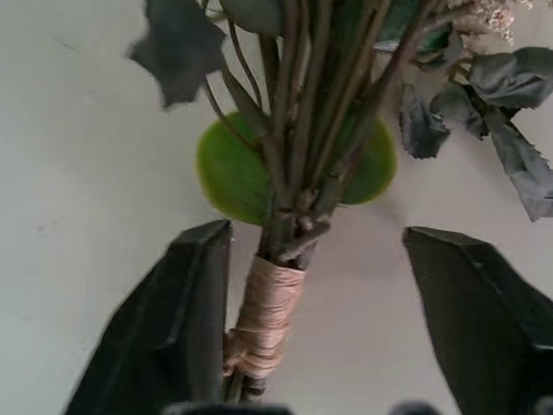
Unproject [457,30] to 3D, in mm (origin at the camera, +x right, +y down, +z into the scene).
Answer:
(50, -49, 114)

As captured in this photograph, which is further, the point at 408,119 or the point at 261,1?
the point at 408,119

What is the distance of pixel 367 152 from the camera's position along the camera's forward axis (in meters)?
0.11

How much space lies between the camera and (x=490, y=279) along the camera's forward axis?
0.236 ft

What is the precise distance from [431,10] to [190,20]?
0.05 meters

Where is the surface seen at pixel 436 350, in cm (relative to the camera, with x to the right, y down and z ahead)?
(3.5, 3.1, 9.1)

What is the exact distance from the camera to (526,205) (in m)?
0.11

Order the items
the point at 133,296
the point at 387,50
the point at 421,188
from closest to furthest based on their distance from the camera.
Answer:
the point at 133,296, the point at 387,50, the point at 421,188

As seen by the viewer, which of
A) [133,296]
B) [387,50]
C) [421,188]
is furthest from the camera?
[421,188]

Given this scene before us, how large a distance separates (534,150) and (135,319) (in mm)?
103

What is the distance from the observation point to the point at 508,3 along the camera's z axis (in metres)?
0.12

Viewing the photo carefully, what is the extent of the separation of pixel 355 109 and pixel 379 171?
0.066ft

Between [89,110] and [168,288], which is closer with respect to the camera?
[168,288]

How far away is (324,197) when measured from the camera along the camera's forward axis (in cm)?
9.9

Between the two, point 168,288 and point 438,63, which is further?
point 438,63

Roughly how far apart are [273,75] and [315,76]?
11 mm

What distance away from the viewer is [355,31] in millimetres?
89

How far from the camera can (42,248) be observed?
0.12m

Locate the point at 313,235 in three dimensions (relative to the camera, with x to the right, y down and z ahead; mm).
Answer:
(9, 7, 99)

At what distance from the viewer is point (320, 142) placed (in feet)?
0.31

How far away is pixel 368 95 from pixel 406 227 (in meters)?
0.04

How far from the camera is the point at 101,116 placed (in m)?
0.12

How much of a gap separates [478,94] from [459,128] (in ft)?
0.05
